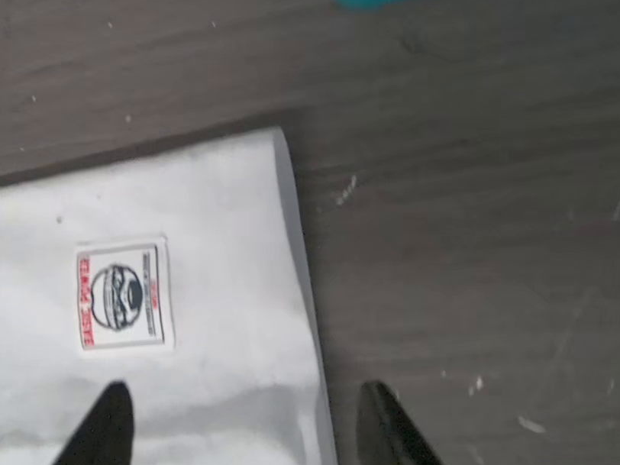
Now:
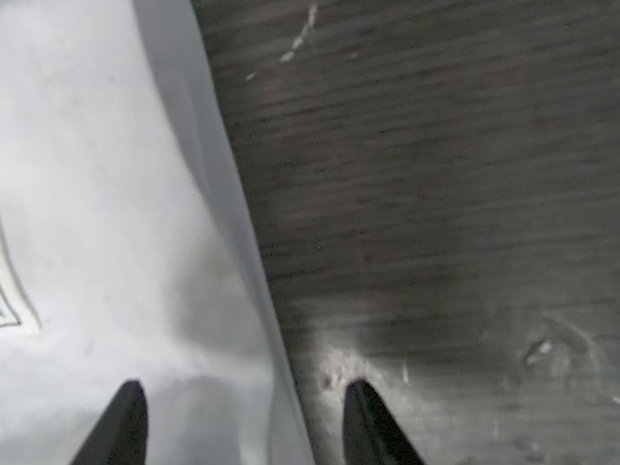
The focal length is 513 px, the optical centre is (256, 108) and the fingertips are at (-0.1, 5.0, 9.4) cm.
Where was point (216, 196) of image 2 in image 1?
[299, 271]
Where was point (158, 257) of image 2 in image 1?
[258, 300]
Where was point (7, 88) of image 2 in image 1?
[197, 195]
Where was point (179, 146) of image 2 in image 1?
[287, 237]
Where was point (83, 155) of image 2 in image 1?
[227, 235]
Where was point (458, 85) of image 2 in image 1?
[424, 224]
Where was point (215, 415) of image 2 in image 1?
[279, 406]
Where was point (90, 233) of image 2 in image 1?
[221, 282]
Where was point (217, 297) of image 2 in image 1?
[290, 327]
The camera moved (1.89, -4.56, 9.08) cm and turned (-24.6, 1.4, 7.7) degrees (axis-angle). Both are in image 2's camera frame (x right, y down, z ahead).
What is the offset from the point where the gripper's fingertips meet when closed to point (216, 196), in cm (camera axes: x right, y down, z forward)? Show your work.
In image 1: (299, 271)
Lens distortion: small
Without the rotation = (299, 271) rotated by (24.6, -1.4, -7.7) degrees = (291, 40)
Disparity in y = 40 - 196 = -156 px
Pixels from centre = 40 - 108 = -68 px
Depth = (focal length * move down - pixels from centre * move ahead) / disparity = (513 * (-4.56) - (-68) * 9.08) / (-156) = (-2339.28 - (-617.44)) / (-156) = -1721.84 / (-156) = 11.0 cm
Right of the camera = (x - centre x) * depth / focal length = (216 - 256) * 11.0 / 513 = -0.9 cm
Down from the camera = (y - centre y) * depth / focal length = (196 - 108) * 11.0 / 513 = 1.9 cm
Offset = (right, down, depth) - fingertips = (-0.9, 1.9, 11.0) - (-0.1, 5.0, 9.4) = (-0.8, -3.1, 1.6) cm
Is that point where the fingertips would close? no
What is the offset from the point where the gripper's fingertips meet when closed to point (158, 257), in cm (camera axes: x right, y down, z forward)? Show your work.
In image 1: (258, 300)
Lens distortion: small
Without the rotation = (258, 300) rotated by (24.6, -1.4, -7.7) degrees = (255, 71)
Disparity in y = 71 - 257 = -186 px
Pixels from centre = 71 - 108 = -37 px
Depth = (focal length * move down - pixels from centre * move ahead) / disparity = (513 * (-4.56) - (-37) * 9.08) / (-186) = (-2339.28 - (-335.96)) / (-186) = -2003.32 / (-186) = 10.8 cm
Right of the camera: about -2.1 cm
Down from the camera: about 2.9 cm
Offset = (right, down, depth) - fingertips = (-2.1, 2.9, 10.8) - (-0.1, 5.0, 9.4) = (-2.0, -2.1, 1.4) cm
Is that point where the fingertips would close? no
